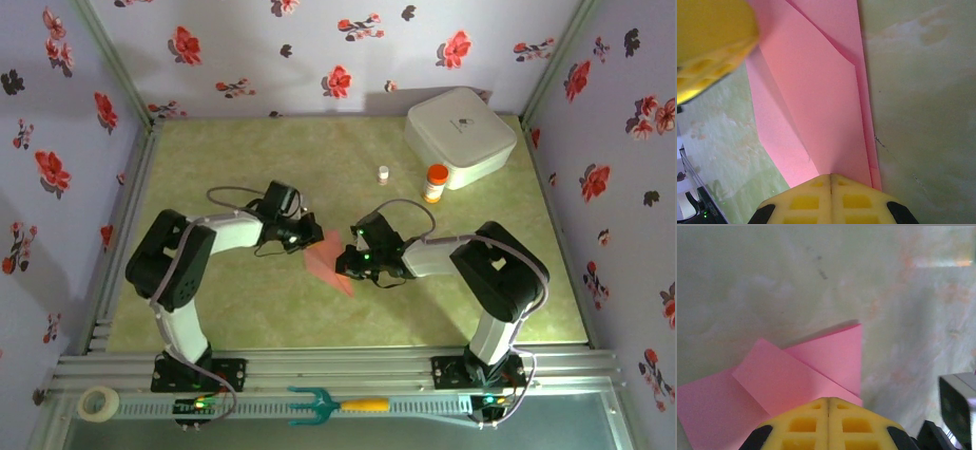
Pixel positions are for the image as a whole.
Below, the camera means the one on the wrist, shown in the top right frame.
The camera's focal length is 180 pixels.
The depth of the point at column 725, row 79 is 16.8 cm.
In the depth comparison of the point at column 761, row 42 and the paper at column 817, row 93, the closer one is the paper at column 817, row 93.
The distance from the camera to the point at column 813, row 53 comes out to 8.2 cm.
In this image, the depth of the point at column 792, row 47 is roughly 9.0 cm.
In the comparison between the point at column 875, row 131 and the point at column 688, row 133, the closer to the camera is the point at column 875, row 131.
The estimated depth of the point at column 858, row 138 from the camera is 7.7 cm.
